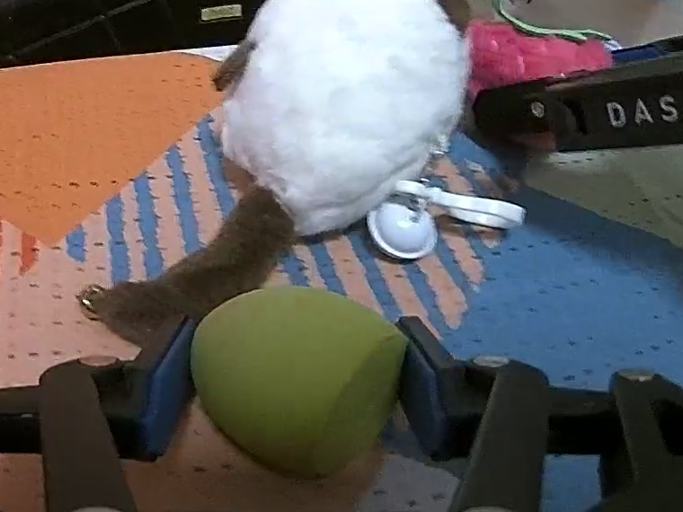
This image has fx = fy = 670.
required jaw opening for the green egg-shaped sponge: 4.4 cm
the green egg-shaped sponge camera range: 12.6 cm
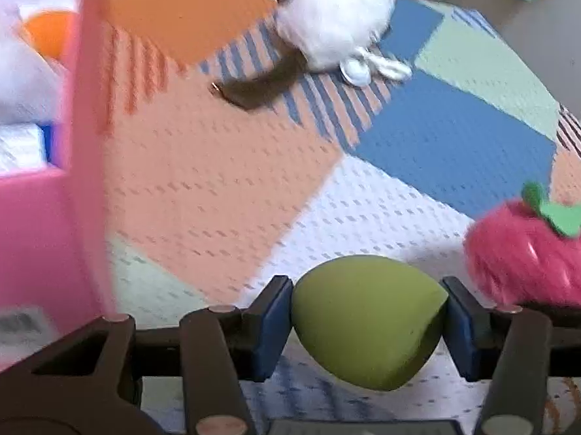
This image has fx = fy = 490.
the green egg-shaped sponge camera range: 13.2 cm
